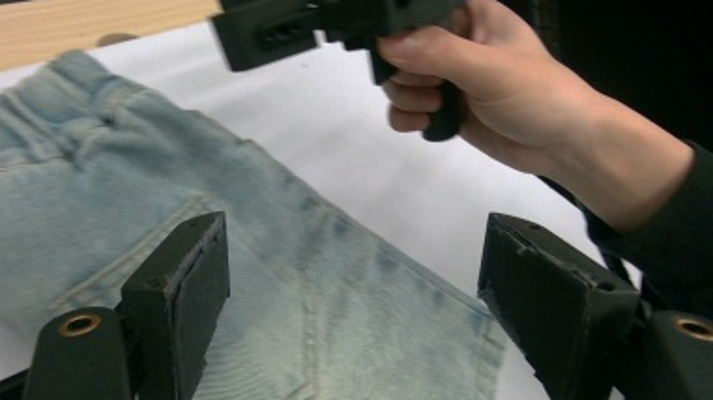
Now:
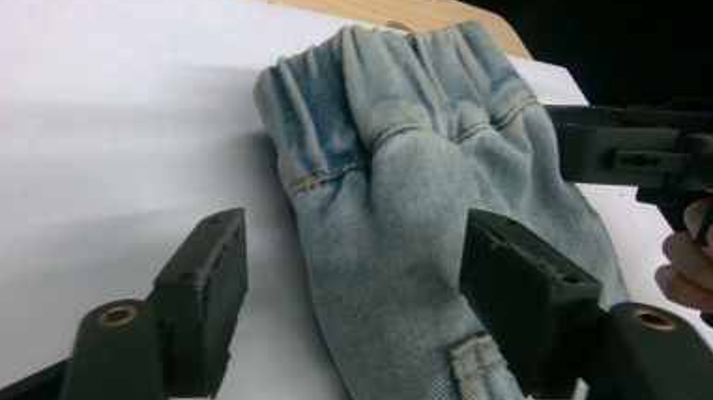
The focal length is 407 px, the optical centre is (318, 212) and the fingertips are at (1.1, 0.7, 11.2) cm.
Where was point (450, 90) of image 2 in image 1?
[54, 117]
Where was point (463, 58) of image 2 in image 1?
[60, 87]
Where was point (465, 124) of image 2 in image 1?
[73, 137]
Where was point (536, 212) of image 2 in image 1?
[186, 164]
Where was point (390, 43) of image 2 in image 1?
out of view
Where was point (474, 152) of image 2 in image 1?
[98, 152]
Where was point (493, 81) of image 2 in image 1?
[92, 92]
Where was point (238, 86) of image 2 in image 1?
out of view
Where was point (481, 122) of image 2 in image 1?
[88, 129]
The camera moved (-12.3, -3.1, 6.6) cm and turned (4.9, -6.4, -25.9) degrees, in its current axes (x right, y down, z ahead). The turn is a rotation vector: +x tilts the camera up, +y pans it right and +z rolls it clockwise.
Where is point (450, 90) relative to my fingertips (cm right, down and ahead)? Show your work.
In image 1: (54, 117)
Lens distortion: small
Without the rotation = (54, 117) rotated by (-4.9, 6.4, 25.9) degrees = (172, 69)
Shift in x = 172 - 450 = -278 px
Pixels from centre = 172 - 318 = -146 px
Depth = (focal length * move right - pixels from centre * move ahead) / shift = (407 * (-12.3) - (-146) * 6.6) / (-278) = (-5006.1 - (-963.6)) / (-278) = -4042.5 / (-278) = 14.5 cm
Right of the camera = (x - centre x) * depth / focal length = (450 - 318) * 14.5 / 407 = 4.7 cm
Down from the camera = (y - centre y) * depth / focal length = (90 - 212) * 14.5 / 407 = -4.3 cm
From the fingertips = (right, down, depth) - fingertips = (4.7, -4.3, 14.5) - (1.1, 0.7, 11.2) = (3.6, -5.0, 3.3) cm
Between the fingers? no
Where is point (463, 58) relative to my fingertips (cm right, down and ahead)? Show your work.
In image 1: (60, 87)
Lens distortion: small
Without the rotation = (60, 87) rotated by (-4.9, 6.4, 25.9) degrees = (190, 47)
Shift in x = 190 - 463 = -273 px
Pixels from centre = 190 - 318 = -128 px
Depth = (focal length * move right - pixels from centre * move ahead) / shift = (407 * (-12.3) - (-128) * 6.6) / (-273) = (-5006.1 - (-844.8)) / (-273) = -4161.3 / (-273) = 15.2 cm
Right of the camera = (x - centre x) * depth / focal length = (463 - 318) * 15.2 / 407 = 5.4 cm
Down from the camera = (y - centre y) * depth / focal length = (58 - 212) * 15.2 / 407 = -5.8 cm
From the fingertips = (right, down, depth) - fingertips = (5.4, -5.8, 15.2) - (1.1, 0.7, 11.2) = (4.3, -6.5, 4.0) cm
Between the fingers? no
